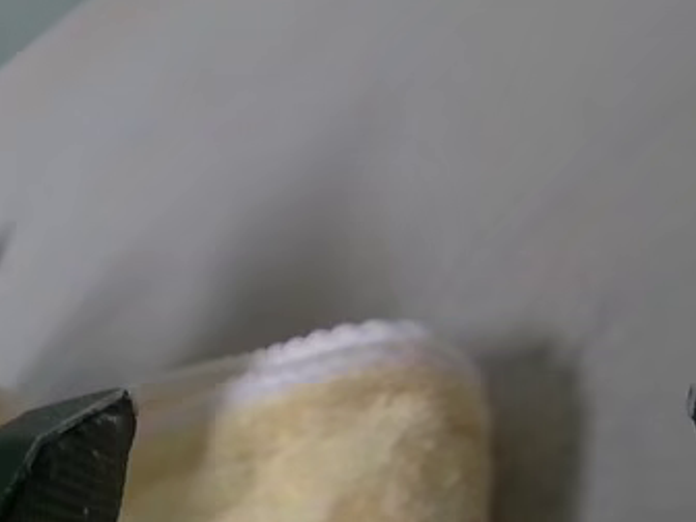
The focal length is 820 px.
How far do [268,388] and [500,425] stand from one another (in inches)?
2.01

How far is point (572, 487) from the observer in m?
0.145

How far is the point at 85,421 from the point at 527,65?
7.78 inches

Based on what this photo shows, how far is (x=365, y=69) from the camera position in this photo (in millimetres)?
315

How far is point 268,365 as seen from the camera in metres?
0.184

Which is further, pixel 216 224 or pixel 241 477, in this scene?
pixel 216 224

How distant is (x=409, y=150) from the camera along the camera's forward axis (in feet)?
0.858

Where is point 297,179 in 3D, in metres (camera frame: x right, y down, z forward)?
(-0.018, -0.029, 0.297)

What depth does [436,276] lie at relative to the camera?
0.214m

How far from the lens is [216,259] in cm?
30.0

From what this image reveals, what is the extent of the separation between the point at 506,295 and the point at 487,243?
0.071 feet

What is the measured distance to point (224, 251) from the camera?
0.300 m

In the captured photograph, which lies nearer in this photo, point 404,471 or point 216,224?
point 404,471

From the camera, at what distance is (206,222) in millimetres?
324

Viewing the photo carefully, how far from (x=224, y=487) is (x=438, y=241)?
3.51 inches

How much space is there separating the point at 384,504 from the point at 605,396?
0.048 meters

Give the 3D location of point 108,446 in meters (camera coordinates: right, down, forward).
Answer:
(-0.027, 0.021, 0.091)

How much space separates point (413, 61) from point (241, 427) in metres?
0.163

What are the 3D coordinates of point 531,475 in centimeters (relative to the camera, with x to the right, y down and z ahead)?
(3.4, 4.0, 15.1)

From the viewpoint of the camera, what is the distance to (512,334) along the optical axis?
0.181m
